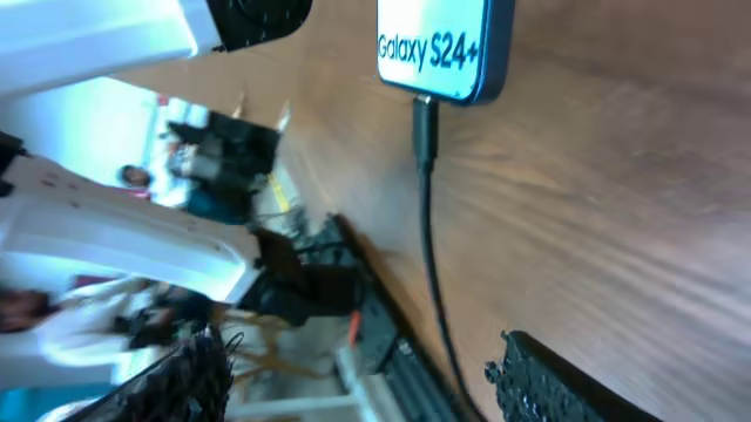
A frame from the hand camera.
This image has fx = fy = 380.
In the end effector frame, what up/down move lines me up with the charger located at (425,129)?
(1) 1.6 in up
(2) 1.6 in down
1
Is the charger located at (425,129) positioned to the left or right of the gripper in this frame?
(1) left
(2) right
2
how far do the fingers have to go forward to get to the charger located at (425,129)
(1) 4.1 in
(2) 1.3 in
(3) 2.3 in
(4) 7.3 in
3
